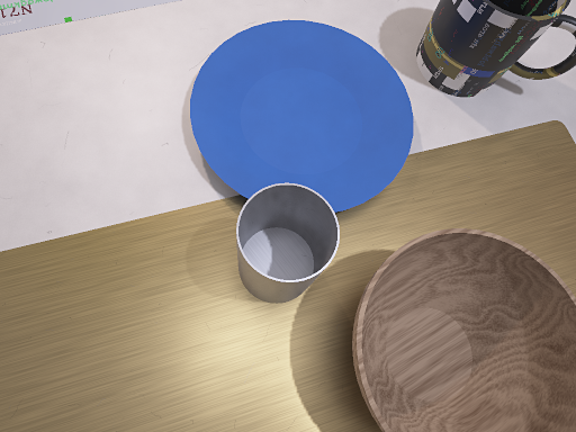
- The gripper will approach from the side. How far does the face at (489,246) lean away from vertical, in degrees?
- 8°
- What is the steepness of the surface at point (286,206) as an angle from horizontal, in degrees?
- 90°
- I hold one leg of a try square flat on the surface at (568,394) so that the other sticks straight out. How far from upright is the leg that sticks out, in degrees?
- 77°
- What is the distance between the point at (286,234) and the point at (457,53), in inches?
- 8.4 in
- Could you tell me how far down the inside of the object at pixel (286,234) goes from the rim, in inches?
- 3.2 in
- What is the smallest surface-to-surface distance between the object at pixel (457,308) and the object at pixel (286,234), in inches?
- 1.1 in
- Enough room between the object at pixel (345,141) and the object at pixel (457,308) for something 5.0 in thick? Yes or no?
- No
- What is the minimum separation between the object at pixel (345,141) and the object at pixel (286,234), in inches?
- 0.3 in
